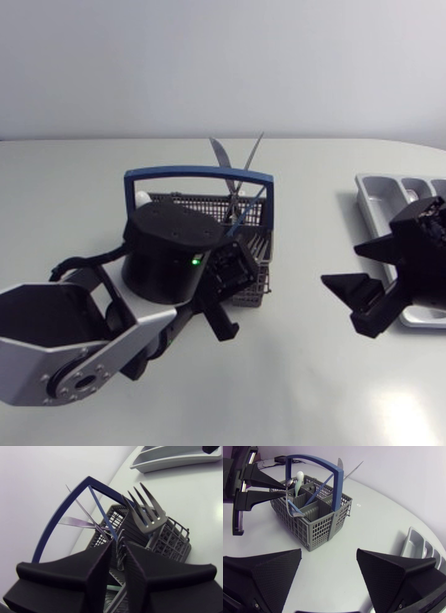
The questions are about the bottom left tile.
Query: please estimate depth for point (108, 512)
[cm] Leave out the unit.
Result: 26.2
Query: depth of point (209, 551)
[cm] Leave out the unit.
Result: 17.0
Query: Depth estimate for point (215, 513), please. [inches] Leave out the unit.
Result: 7.2
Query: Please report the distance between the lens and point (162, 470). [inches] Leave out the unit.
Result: 14.8
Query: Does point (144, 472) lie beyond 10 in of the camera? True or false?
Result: True
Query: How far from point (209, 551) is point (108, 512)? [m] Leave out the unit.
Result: 0.213
